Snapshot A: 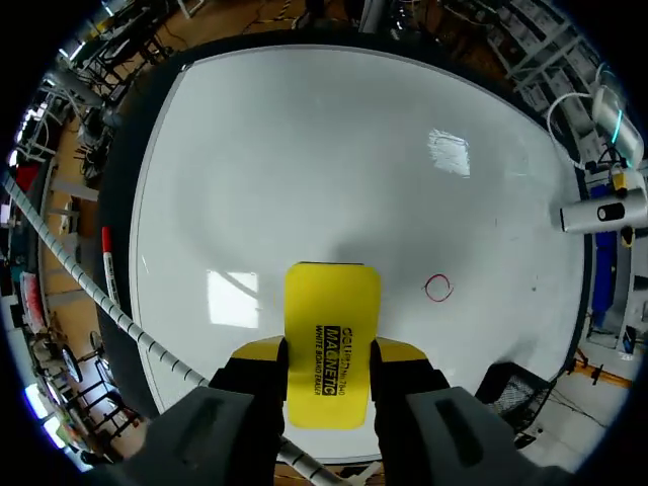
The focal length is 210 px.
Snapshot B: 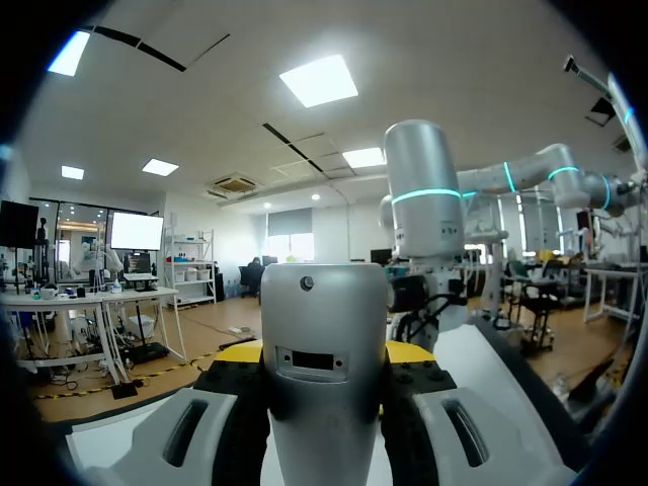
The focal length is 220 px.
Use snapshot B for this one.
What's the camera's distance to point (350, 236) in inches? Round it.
204

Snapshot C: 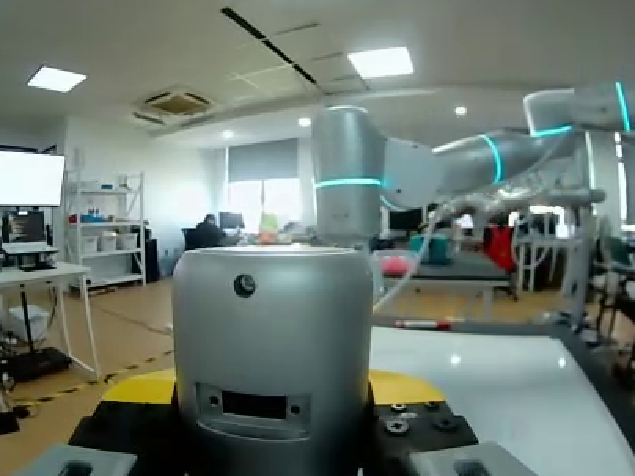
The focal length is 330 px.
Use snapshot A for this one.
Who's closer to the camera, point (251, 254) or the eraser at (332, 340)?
eraser at (332, 340)

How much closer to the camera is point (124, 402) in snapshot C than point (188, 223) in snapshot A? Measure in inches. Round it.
4

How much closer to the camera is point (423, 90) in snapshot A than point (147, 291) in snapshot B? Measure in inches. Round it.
45

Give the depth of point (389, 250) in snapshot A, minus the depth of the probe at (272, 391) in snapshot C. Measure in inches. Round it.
5

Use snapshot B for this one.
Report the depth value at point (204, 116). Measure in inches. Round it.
71

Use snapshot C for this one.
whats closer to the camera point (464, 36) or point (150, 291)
point (464, 36)

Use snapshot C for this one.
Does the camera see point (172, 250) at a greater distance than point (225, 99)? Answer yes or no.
Yes

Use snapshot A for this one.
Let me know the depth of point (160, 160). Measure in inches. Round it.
7

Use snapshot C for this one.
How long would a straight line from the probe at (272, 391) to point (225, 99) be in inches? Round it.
177

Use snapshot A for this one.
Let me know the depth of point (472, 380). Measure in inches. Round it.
8

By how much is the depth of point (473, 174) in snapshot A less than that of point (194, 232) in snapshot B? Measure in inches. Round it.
164

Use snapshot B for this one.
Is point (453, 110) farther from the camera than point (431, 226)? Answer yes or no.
Yes

